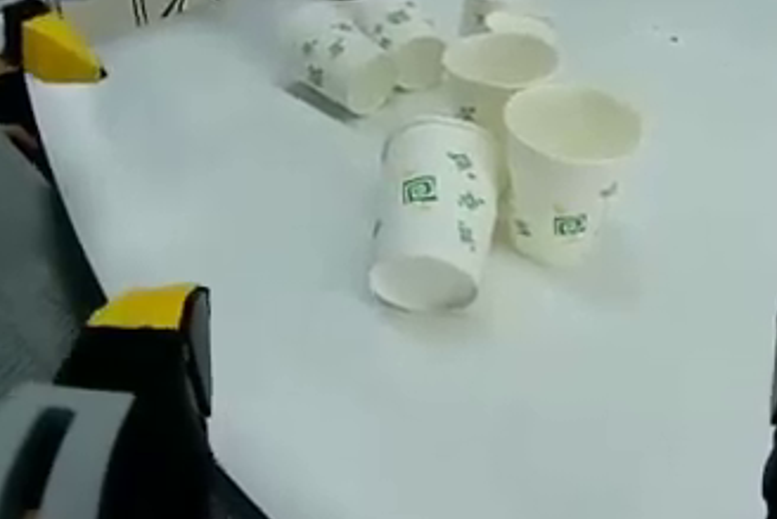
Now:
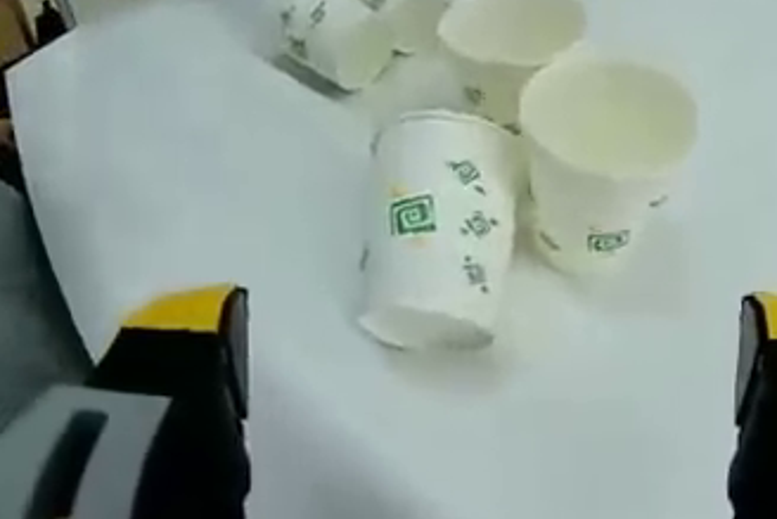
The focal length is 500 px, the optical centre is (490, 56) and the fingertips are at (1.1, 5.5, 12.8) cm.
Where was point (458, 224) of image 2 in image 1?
[455, 198]
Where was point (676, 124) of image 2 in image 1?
[626, 130]
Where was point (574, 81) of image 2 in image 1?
[548, 98]
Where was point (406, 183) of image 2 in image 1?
[414, 167]
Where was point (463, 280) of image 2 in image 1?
[457, 239]
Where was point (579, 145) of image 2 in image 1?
[550, 141]
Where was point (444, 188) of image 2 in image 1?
[444, 172]
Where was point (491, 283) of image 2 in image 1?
[478, 246]
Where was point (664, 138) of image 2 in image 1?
[615, 138]
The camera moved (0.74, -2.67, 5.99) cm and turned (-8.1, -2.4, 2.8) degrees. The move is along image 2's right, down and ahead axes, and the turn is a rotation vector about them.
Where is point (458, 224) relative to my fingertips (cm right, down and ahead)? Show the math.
In image 1: (455, 198)
Lens distortion: small
With the camera's turn undone = (455, 198) rotated by (8.1, 2.4, -2.8) degrees = (482, 125)
Shift in y = 125 - 224 = -99 px
Pixels from centre = 125 - 56 = 69 px
Depth = (focal length * move down - pixels from centre * move ahead) / shift = (500 * (-2.67) - 69 * 5.99) / (-99) = (-1335 - 413.31) / (-99) = -1748.31 / (-99) = 17.7 cm
Right of the camera: about -1.2 cm
Down from the camera: about 6.2 cm
Offset = (right, down, depth) - fingertips = (-1.2, 6.2, 17.7) - (1.1, 5.5, 12.8) = (-2.3, 0.7, 4.9) cm
Between the fingers? no
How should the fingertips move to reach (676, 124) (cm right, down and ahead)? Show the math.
In image 1: (626, 130)
Lens distortion: small
With the camera's turn undone = (626, 130) rotated by (8.1, 2.4, -2.8) degrees = (649, 52)
Shift in y = 52 - 124 = -72 px
Pixels from centre = 52 - 56 = -4 px
Depth = (focal length * move down - pixels from centre * move ahead) / shift = (500 * (-2.67) - (-4) * 5.99) / (-72) = (-1335 - (-23.96)) / (-72) = -1311.04 / (-72) = 18.2 cm
Right of the camera: about 7.2 cm
Down from the camera: about 2.6 cm
Offset = (right, down, depth) - fingertips = (7.2, 2.6, 18.2) - (1.1, 5.5, 12.8) = (6.1, -2.9, 5.4) cm
Between the fingers? no
